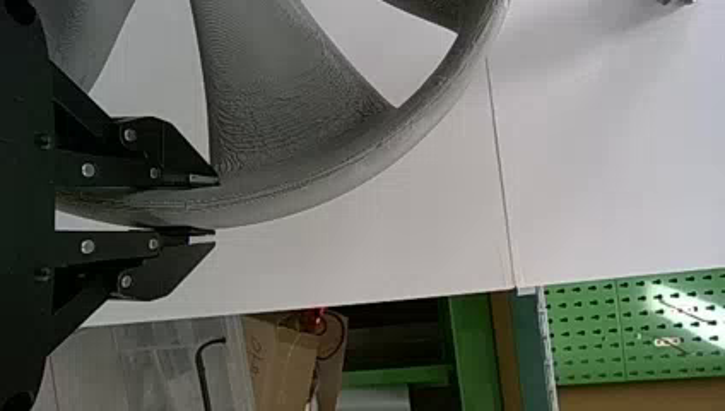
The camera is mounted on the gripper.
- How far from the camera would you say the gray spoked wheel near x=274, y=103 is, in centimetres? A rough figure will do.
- 15 centimetres.
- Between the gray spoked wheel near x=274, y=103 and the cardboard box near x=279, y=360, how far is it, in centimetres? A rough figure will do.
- 76 centimetres.
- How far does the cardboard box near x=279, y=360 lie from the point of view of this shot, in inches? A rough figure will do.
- 32 inches.
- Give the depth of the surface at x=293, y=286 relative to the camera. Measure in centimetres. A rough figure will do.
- 45 centimetres.
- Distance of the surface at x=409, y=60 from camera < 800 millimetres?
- Yes.
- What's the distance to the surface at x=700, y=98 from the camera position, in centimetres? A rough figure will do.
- 38 centimetres.
